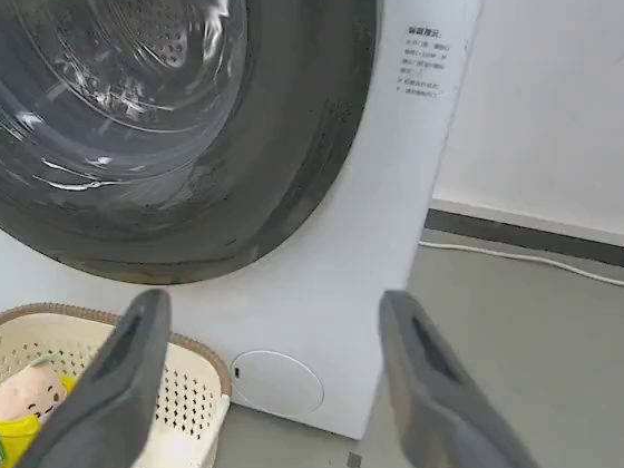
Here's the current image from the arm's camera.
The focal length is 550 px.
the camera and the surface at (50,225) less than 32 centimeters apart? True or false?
False

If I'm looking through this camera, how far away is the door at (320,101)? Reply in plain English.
From where the picture was taken, the door at (320,101) is about 38.4 centimeters away.

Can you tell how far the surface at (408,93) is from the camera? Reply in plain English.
The estimated depth of the surface at (408,93) from the camera is 40.6 centimeters.

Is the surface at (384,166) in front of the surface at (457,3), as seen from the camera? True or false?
False

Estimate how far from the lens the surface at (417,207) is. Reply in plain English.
From the lens, the surface at (417,207) is about 45.3 centimeters away.

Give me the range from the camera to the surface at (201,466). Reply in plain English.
The estimated depth of the surface at (201,466) from the camera is 44.7 centimeters.

